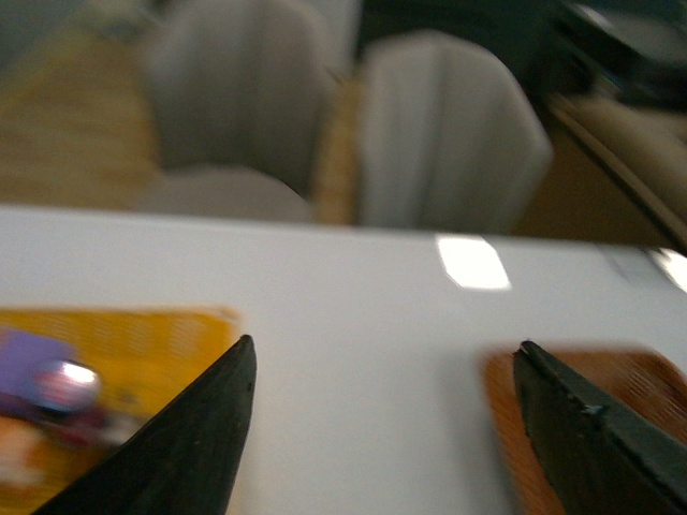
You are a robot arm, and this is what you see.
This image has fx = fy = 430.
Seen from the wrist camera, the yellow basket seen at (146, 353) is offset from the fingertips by 0.210 m to the left.
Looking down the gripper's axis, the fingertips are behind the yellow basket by 0.255 m.
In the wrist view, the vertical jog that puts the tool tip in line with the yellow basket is 0.229 m down.
